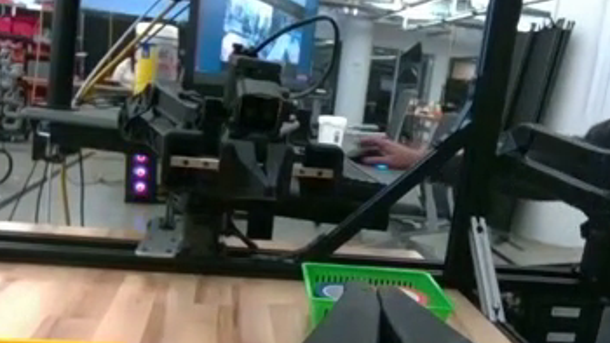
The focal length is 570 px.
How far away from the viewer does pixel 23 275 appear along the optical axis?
2.037 feet

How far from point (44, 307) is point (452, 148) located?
513 mm

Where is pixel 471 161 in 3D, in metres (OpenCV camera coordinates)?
(0.220, -0.013, 0.740)

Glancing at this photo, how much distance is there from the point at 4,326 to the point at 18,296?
6.1cm

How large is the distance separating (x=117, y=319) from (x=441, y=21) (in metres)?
3.917

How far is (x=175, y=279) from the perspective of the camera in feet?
2.143

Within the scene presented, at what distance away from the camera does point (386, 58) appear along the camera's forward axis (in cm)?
408.1

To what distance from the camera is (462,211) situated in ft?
2.463

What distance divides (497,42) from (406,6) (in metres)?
3.563

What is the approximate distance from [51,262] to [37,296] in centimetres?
8.6

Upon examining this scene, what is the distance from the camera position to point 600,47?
352.4 cm

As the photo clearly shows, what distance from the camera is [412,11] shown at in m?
4.109

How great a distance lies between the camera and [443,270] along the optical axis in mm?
747

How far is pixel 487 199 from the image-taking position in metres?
0.740

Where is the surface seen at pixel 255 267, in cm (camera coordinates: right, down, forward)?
(-6.1, 11.9, 69.2)

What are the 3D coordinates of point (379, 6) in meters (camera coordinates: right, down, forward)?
(0.536, -1.186, 4.135)

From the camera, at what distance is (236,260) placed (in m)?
0.694

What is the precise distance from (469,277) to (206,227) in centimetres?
34.9
